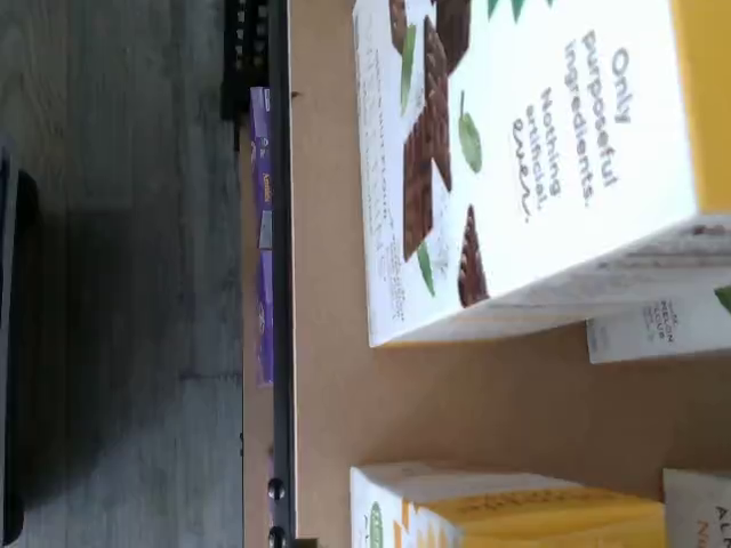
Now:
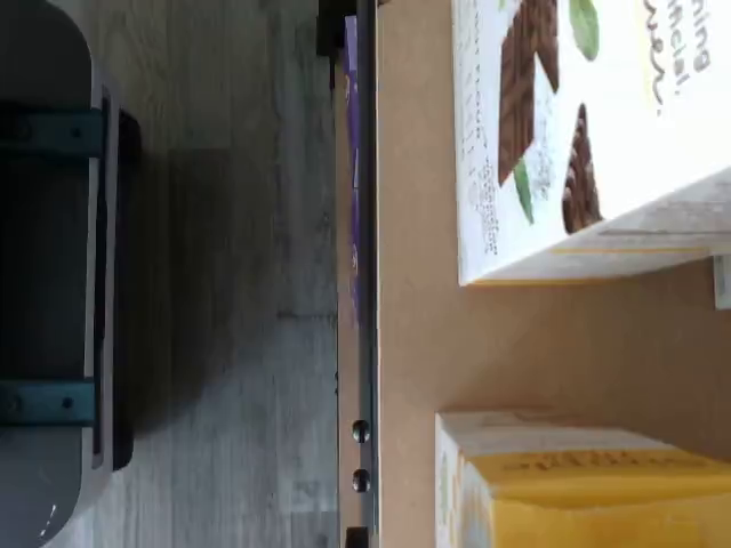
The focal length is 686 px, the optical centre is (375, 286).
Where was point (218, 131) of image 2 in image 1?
[119, 191]
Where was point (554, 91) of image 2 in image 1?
[448, 191]
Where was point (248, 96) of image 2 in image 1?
[151, 157]
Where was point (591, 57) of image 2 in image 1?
[476, 170]
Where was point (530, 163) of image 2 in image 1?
[431, 246]
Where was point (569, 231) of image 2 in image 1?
[464, 304]
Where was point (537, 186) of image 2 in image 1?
[437, 266]
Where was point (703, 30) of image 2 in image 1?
[555, 165]
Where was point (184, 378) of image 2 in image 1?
[79, 445]
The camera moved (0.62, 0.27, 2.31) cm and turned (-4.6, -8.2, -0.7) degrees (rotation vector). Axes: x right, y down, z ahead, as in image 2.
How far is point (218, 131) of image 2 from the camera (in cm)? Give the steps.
Match in image 1: (119, 191)
Lens distortion: small
With the camera's turn undone = (119, 191) rotated by (4.6, 8.2, 0.7) degrees = (225, 137)
Parallax in x = 225 - 218 = 7 px, too small to triangulate
Estimated depth ≈ 100.6 cm
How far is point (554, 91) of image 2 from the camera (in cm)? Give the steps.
Match in image 1: (448, 191)
Lens distortion: small
With the camera's turn undone = (448, 191) rotated by (4.6, 8.2, 0.7) degrees = (553, 132)
Parallax in y = 132 - 91 = 41 px
Pixels from centre = 132 - 286 = -154 px
Depth = (focal length * move down - pixels from centre * move ahead) / parallax = (686 * 0.27 - (-154) * 2.31) / 41 = (185.22 - (-355.74)) / 41 = 540.96 / 41 = 13.2 cm
